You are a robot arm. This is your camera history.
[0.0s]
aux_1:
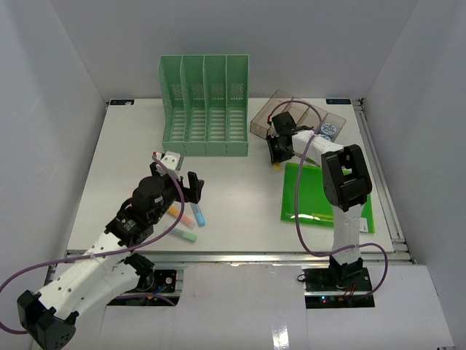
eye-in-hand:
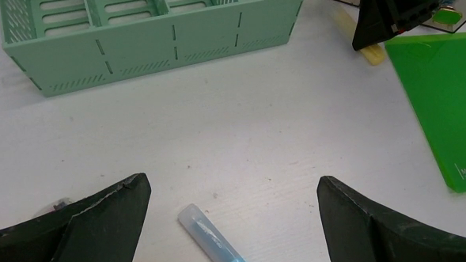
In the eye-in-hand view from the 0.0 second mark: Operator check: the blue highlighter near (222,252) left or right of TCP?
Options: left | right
left
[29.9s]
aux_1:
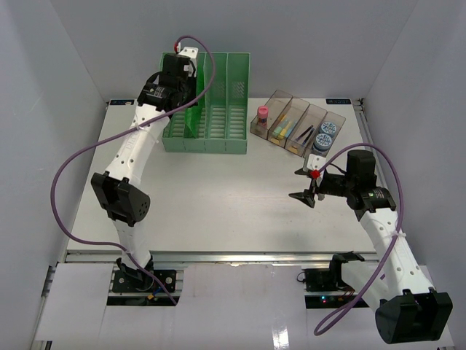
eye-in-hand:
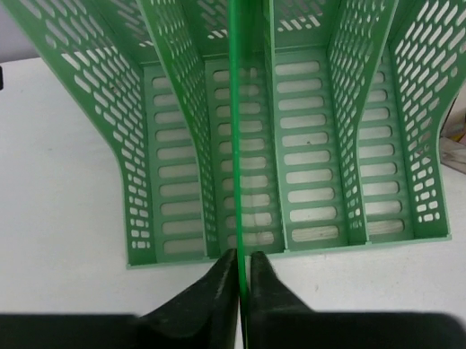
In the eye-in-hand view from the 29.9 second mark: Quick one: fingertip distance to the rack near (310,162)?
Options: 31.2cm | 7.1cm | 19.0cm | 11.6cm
31.2cm
